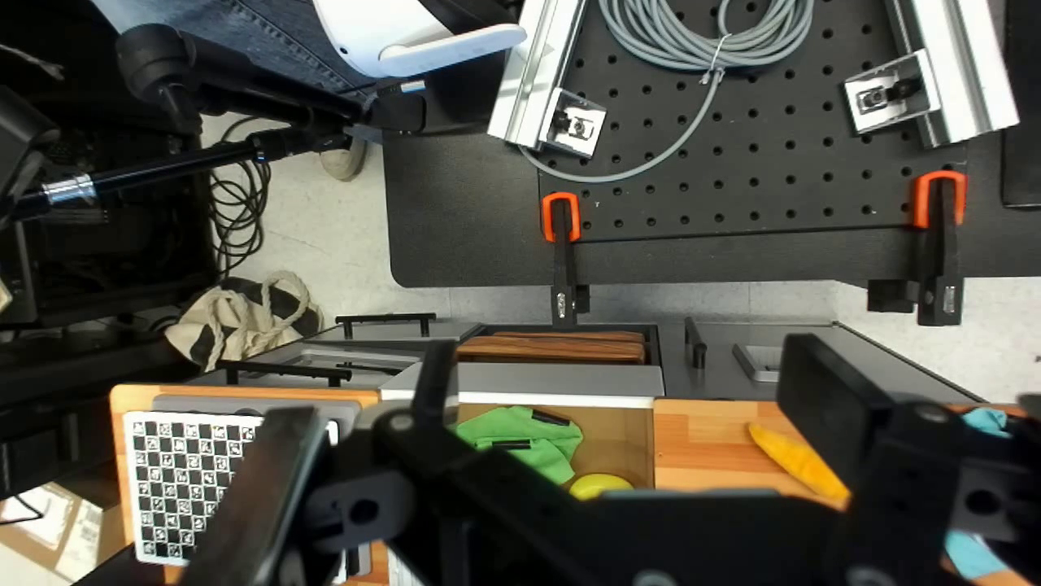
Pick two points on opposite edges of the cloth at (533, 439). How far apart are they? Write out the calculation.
Real size ≈ 13.3 cm
Edges: (480, 416), (572, 456)
Size in the image = √((572 - 480)² + (456 - 416)²) = 100 px
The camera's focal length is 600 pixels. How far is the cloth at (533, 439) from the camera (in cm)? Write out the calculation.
Distance from the camera = focal length × real size / size in the image = 600 × 13.3 / 100 = 79.8 cm
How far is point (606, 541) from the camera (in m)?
0.076
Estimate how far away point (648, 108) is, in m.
0.469
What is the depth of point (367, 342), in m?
1.140
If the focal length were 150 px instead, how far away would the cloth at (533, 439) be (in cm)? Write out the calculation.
Distance from the camera = focal length × real size / size in the image = 150 × 13.3 / 100 = 19.9 cm
